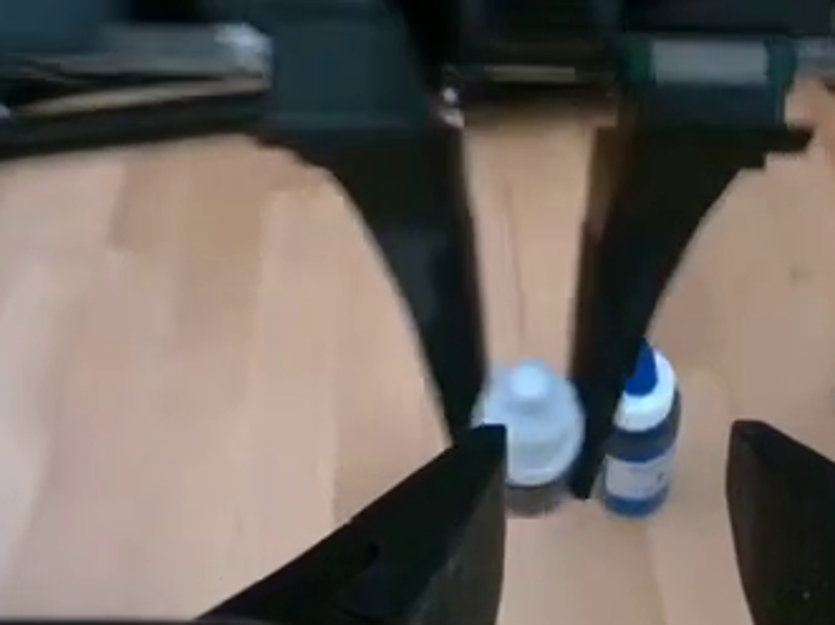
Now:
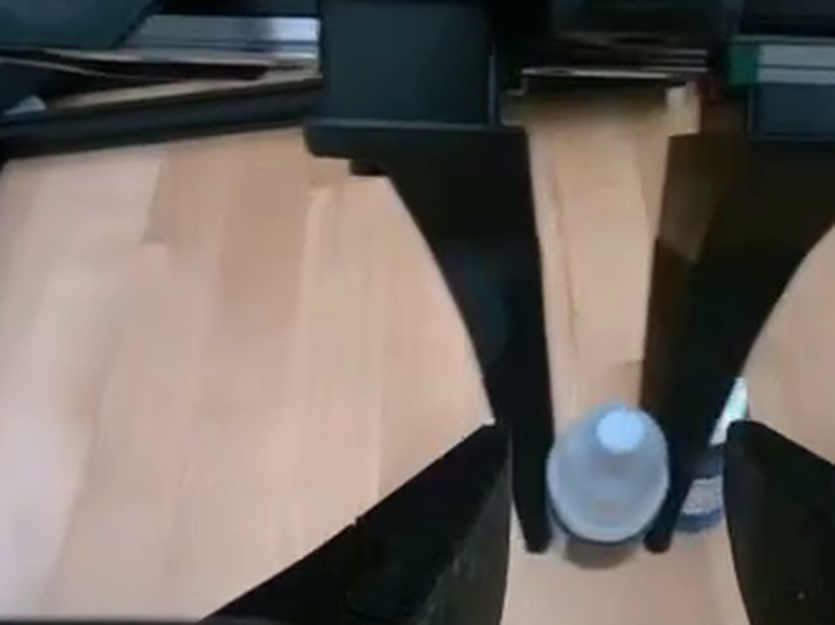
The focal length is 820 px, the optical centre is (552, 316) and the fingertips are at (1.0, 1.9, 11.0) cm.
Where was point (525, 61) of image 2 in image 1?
[444, 63]
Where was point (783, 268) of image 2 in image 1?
[679, 236]
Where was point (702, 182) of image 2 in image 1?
[606, 164]
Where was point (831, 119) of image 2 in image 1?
[717, 105]
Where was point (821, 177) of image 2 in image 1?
[706, 155]
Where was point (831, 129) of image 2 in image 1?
[716, 113]
